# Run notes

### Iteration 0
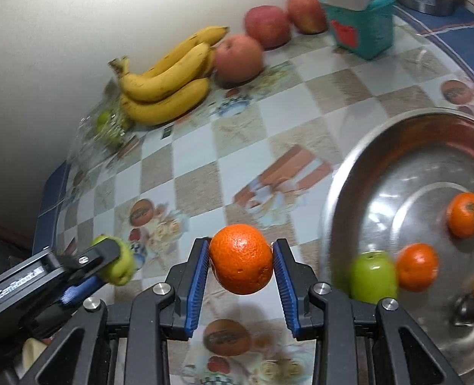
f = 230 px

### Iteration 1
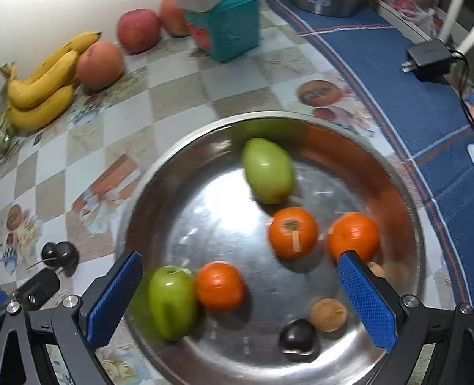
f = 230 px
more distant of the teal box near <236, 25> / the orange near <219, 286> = teal box
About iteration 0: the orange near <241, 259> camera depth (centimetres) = 10.9
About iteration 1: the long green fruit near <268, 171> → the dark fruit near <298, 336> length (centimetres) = 11.9
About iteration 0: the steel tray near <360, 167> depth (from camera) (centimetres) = 17.2
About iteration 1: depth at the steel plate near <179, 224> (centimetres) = 19.1
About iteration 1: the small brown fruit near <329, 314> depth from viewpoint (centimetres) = 13.5
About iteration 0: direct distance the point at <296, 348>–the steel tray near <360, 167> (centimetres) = 16.4
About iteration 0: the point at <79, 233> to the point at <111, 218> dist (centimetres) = 11.3
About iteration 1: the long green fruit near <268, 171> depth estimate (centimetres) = 16.4
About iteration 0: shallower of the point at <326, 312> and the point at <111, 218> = point at <326, 312>
